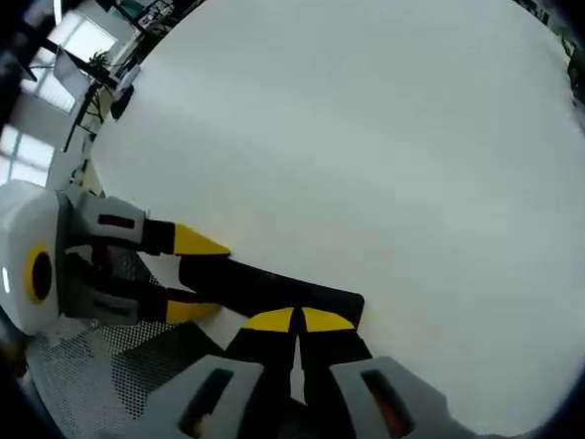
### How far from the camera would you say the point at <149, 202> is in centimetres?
roughly 20.8 centimeters

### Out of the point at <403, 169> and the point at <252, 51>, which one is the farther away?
the point at <252, 51>

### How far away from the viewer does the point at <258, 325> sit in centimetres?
roughly 8.6 centimeters

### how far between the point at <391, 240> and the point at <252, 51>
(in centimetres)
roughly 26.8 centimeters

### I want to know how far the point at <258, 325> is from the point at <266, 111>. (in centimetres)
roughly 16.9 centimeters

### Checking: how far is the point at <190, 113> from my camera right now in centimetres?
roughly 21.2 centimeters

